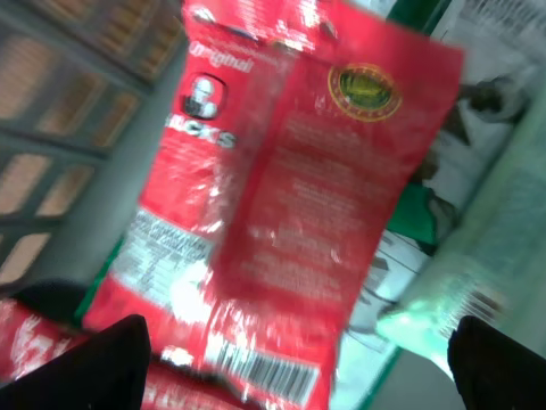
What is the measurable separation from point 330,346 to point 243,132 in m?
0.09

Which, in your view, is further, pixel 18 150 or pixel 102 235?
pixel 102 235

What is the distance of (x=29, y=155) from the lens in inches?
5.31

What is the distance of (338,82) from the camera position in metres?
0.13

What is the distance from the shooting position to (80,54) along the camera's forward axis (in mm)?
125

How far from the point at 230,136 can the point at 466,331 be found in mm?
98

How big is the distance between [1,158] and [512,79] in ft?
0.64

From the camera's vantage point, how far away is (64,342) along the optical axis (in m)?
0.17

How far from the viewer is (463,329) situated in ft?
0.28

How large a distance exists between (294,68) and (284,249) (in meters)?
0.07

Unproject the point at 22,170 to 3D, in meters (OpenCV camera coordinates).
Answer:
(-0.089, -0.012, 0.137)

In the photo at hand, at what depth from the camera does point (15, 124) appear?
12.3cm

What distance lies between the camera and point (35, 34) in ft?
0.36

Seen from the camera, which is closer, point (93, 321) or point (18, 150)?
point (18, 150)

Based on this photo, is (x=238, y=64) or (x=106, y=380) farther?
(x=238, y=64)

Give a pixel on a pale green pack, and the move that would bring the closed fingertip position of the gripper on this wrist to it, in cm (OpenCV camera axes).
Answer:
(545, 194), offset (9.9, -3.8, 3.9)

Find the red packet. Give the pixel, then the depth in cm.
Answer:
(284, 194), 13.4 cm

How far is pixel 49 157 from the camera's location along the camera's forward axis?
0.14m

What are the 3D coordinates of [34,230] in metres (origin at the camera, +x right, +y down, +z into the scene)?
(-0.100, 0.011, 0.162)

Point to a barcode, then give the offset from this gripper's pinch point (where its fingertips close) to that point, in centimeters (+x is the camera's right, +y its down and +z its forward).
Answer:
(262, 367), offset (-0.9, 2.7, 4.4)
